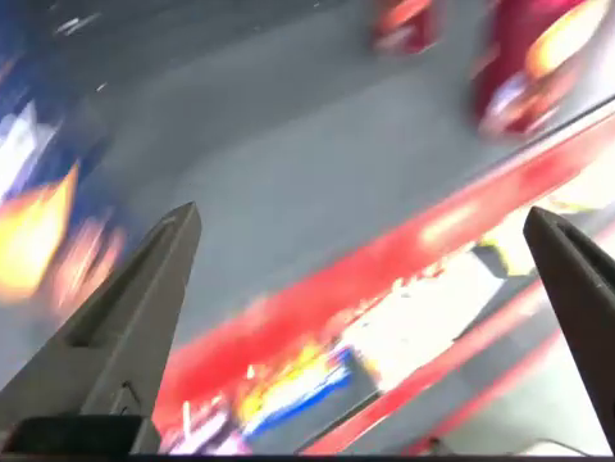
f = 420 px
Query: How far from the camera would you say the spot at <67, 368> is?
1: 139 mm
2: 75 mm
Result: 2
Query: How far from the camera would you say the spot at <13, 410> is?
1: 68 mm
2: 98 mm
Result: 1
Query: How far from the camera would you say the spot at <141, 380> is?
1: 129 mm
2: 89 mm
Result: 2
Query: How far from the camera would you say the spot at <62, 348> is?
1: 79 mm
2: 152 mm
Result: 1
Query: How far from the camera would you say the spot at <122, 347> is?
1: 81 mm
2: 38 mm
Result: 1
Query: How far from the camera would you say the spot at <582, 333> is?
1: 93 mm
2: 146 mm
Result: 1
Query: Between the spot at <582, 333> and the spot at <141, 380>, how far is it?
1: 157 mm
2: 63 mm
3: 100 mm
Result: 3
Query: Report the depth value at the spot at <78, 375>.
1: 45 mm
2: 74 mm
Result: 2
